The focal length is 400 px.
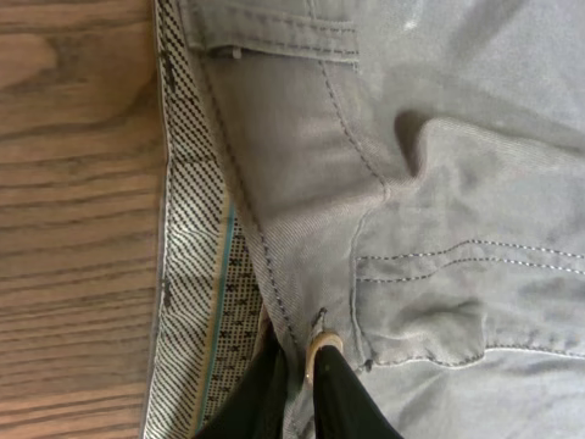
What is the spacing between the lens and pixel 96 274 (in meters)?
0.137

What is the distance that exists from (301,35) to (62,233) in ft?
0.323

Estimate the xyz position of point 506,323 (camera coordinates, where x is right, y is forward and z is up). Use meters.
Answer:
(0.091, 0.165, -0.044)

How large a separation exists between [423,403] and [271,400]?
0.132 m

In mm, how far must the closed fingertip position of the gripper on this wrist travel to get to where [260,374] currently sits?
23

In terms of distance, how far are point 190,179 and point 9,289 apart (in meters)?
0.074

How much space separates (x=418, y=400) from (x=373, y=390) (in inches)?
0.96

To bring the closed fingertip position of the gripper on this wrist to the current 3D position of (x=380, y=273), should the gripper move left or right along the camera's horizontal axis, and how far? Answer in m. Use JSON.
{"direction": "right", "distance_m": 0.031}

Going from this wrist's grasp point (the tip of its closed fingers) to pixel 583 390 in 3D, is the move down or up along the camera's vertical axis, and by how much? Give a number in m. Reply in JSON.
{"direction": "down", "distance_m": 0.048}

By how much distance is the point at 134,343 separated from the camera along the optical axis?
14.8 cm

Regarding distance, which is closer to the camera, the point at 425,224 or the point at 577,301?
the point at 425,224

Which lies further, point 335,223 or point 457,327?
point 457,327

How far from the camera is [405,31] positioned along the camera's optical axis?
119mm

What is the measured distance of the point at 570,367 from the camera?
7.01 inches

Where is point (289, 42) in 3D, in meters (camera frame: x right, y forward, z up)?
(-0.001, 0.116, 0.052)

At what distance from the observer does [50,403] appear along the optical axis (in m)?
0.154

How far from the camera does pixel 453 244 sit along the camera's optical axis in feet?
0.486

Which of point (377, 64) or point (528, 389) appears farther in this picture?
point (528, 389)

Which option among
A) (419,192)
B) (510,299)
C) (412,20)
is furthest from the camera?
(510,299)

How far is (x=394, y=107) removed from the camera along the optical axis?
0.129m

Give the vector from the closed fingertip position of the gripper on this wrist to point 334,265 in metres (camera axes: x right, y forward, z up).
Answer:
(0.013, 0.043, 0.018)

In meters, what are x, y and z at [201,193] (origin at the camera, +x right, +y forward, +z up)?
(-0.029, 0.129, 0.008)

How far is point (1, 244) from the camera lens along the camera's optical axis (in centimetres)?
13.0

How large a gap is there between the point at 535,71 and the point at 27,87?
0.518 feet

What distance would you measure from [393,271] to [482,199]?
42 millimetres

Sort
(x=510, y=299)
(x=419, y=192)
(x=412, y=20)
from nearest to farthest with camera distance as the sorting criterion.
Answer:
(x=412, y=20) < (x=419, y=192) < (x=510, y=299)

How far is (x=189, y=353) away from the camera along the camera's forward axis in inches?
5.94
